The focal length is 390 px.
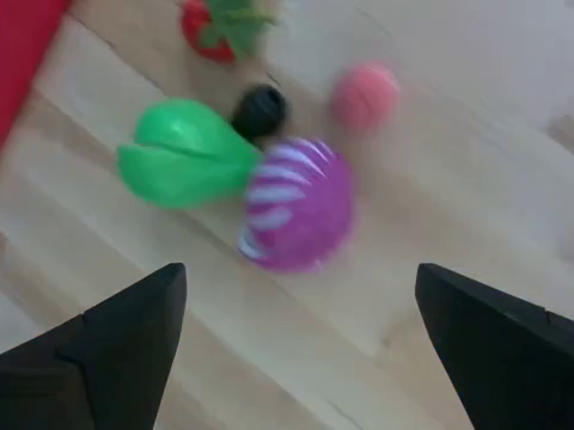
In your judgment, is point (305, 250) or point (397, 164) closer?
point (305, 250)

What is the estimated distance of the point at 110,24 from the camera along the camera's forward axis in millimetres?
205

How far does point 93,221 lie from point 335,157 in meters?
0.147

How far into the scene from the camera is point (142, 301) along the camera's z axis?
77 millimetres

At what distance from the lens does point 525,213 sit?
17.5cm

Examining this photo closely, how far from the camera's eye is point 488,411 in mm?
80

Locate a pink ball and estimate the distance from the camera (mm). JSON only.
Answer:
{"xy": [364, 96], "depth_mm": 157}

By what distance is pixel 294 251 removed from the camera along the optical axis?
15.6 centimetres

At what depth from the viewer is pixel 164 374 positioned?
0.287 feet

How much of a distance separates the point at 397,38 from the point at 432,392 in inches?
6.77

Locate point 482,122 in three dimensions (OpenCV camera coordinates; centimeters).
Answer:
(8.6, -4.1, 17.3)

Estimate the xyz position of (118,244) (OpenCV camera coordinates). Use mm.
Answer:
(-97, 17, 221)

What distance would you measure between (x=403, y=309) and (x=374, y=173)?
0.069 metres

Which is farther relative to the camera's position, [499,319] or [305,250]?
[305,250]

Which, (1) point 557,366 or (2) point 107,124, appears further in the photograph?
(2) point 107,124

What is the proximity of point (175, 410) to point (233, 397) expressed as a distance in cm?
4.0

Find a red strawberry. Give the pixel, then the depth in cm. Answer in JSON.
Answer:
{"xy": [218, 24], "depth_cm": 16.4}

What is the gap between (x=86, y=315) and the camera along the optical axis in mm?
71

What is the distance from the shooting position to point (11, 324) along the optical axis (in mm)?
242
